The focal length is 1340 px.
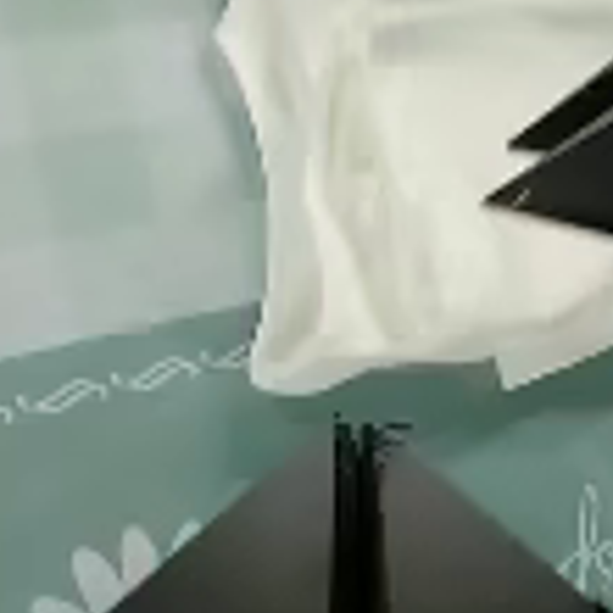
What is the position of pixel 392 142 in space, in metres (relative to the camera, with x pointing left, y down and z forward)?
(-0.035, -0.067, 0.541)

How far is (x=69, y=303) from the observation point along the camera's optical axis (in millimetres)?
493

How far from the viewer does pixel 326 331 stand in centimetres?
50.3

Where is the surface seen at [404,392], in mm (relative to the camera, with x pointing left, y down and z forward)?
(-38, 34, 525)

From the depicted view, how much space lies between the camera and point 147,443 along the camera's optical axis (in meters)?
0.49

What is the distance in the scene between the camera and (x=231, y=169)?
0.52 m

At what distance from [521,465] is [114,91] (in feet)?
0.71

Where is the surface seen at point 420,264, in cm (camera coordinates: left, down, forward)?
(-4.5, -1.7, 53.0)

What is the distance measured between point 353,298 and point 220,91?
0.10m

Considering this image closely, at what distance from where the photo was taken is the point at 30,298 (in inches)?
19.23

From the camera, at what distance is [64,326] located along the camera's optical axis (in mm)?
491

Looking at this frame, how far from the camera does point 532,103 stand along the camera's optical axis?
0.56 metres

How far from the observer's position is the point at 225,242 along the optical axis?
514mm

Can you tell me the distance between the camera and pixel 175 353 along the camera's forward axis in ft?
1.64

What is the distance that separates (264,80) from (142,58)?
49mm

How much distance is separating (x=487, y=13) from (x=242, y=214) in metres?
0.14

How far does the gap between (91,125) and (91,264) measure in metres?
0.05

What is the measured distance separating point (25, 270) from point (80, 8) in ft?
0.34
